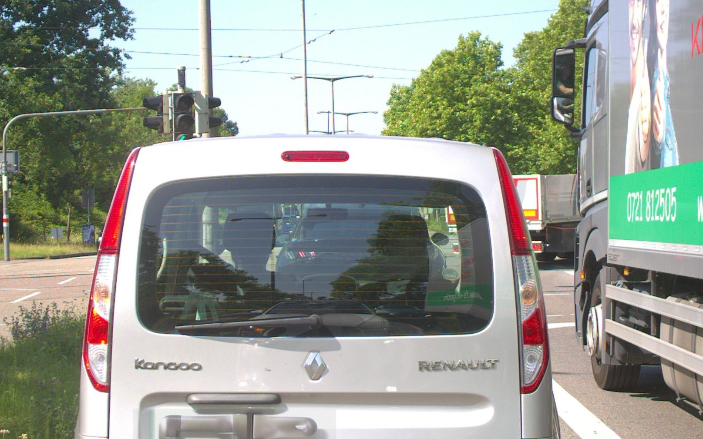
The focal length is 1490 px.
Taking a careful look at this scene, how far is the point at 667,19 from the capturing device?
980 cm

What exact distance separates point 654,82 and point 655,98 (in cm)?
15

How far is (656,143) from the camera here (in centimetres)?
1018

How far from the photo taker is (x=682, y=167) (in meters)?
9.36

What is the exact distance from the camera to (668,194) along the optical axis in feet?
32.0

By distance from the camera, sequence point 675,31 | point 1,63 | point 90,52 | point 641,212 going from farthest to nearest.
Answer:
point 90,52 → point 1,63 → point 641,212 → point 675,31

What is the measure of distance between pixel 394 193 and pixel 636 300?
635cm

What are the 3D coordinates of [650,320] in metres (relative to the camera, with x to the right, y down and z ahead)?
(2.24, 0.75, 11.16)

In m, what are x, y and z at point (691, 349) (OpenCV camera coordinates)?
(2.15, 0.81, 9.43)

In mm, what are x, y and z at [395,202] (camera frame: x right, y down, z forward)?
(148, -58, 5055)

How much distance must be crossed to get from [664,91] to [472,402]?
17.8 feet

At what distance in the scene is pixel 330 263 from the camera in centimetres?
492

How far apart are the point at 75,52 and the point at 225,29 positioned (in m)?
57.7

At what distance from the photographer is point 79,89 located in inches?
2738

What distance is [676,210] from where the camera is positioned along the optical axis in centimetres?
969

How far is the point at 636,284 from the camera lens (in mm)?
11871

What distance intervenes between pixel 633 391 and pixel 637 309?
1.00 m

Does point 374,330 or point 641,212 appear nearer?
point 374,330

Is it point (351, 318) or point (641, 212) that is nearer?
point (351, 318)

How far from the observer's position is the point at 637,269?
1083 centimetres

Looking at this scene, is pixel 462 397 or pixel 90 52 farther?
pixel 90 52

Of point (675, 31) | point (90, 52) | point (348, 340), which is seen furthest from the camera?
point (90, 52)

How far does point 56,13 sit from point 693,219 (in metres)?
67.1
